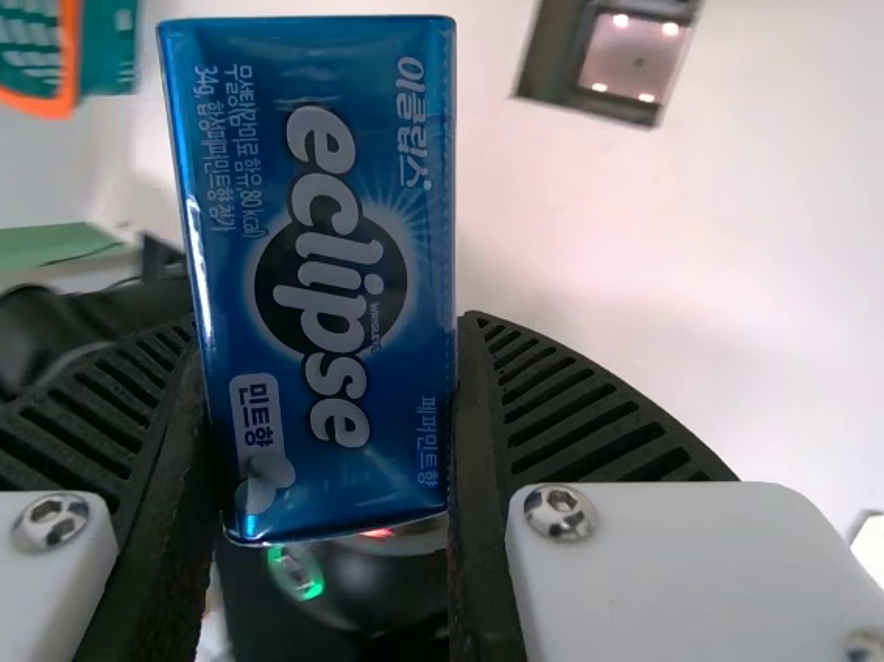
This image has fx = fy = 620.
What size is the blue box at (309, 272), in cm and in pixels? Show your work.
Actual size ≈ 7.3 cm
Endpoints: (306, 19), (314, 537)
Apparent size = √((314 - 306)² + (537 - 19)²) = 518 px
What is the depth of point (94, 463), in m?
0.08
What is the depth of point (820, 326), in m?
0.25
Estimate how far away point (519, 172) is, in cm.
31.4
